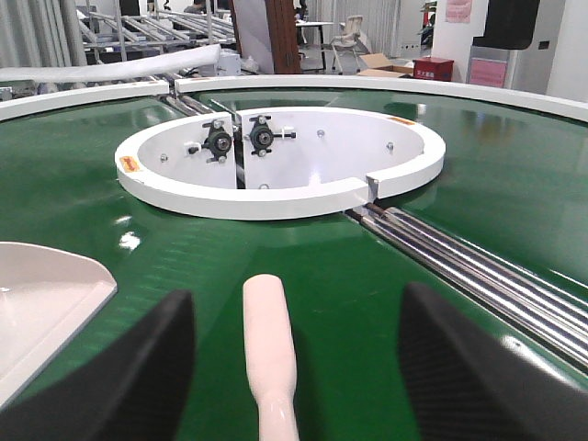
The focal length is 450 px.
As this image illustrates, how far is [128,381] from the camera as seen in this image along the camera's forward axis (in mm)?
76

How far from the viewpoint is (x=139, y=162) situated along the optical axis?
0.796m

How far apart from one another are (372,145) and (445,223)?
18.62 inches

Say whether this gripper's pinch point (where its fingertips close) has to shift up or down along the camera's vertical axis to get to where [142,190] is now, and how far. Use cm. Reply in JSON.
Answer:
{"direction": "up", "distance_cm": 5.1}

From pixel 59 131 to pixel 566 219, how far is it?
1.095 metres

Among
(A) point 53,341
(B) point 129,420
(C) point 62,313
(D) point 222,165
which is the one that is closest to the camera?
(B) point 129,420

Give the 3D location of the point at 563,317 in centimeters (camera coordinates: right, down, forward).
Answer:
(28.0, 11.8, 47.4)

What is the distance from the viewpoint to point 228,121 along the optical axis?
1117 mm

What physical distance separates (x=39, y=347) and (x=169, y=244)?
0.210 m

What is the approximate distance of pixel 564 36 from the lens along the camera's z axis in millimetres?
3323

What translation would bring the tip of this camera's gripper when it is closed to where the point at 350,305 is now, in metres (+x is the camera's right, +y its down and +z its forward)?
(0.061, 0.081, 0.372)

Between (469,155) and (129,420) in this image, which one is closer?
(129,420)

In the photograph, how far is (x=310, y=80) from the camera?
5.692 ft

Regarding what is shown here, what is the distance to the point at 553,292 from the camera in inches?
20.21

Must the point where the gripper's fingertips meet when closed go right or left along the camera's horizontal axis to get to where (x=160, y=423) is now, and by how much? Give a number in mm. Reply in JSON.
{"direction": "left", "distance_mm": 27}

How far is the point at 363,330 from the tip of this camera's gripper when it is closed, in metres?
0.356

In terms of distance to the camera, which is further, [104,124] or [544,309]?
[104,124]

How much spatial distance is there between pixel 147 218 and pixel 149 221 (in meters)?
0.015

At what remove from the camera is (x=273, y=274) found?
548mm

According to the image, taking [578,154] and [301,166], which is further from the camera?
[301,166]

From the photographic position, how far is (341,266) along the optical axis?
0.562 meters

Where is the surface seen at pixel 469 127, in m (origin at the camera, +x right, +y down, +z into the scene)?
(0.452, -0.198, 1.178)

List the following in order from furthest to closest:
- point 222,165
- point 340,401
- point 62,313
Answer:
point 222,165
point 62,313
point 340,401

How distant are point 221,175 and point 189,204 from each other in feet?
1.557

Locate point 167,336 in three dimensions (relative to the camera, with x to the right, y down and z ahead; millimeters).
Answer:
(-26, 28, 96)

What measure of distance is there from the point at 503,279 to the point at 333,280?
20.0 cm

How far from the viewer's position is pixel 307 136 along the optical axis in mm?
1189
